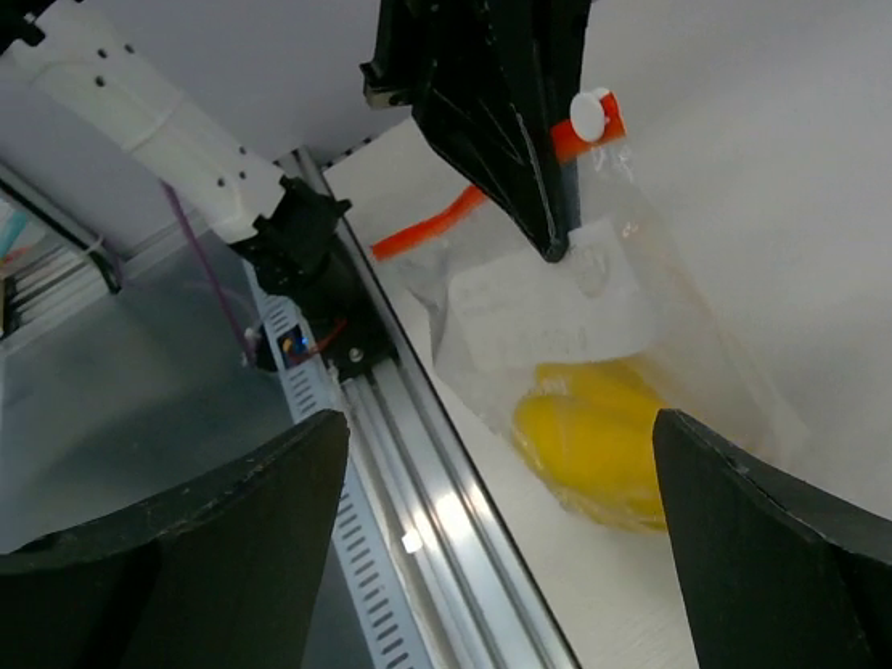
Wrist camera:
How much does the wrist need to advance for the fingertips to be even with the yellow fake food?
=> 7.4 cm along the approach axis.
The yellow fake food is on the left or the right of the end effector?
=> Right for the yellow fake food.
